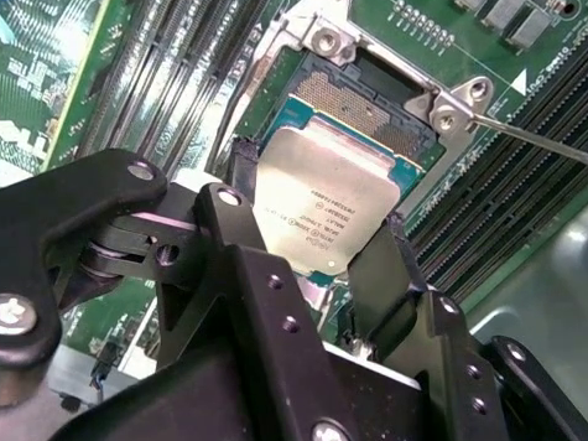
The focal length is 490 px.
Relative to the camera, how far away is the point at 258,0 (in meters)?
0.15

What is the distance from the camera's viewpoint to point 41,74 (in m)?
0.16

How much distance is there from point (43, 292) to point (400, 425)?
0.06m

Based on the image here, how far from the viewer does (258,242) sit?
0.10 metres

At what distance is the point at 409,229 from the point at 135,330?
0.13 meters

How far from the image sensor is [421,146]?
0.17 meters

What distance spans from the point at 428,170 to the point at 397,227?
0.04m

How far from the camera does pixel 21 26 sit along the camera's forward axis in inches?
5.96

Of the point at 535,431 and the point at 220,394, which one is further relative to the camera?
the point at 535,431

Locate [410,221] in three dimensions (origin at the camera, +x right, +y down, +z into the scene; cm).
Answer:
(4.4, 0.0, 18.6)

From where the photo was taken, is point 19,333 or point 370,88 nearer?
point 19,333

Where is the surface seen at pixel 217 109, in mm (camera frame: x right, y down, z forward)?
(-26, -37, 163)

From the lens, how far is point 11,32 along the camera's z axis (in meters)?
0.14

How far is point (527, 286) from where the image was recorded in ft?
0.63

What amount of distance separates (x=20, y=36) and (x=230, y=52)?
0.07m

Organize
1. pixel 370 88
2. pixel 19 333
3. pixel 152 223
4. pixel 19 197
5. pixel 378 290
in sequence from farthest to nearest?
pixel 370 88, pixel 378 290, pixel 152 223, pixel 19 197, pixel 19 333

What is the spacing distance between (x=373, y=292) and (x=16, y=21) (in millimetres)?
138

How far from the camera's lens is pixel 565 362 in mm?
162

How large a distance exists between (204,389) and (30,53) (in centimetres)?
13.8

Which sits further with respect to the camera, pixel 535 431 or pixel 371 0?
pixel 371 0

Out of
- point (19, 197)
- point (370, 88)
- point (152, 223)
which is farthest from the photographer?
point (370, 88)

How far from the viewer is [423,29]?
5.96 inches

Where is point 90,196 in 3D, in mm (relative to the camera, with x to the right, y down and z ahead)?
(-38, -5, 90)
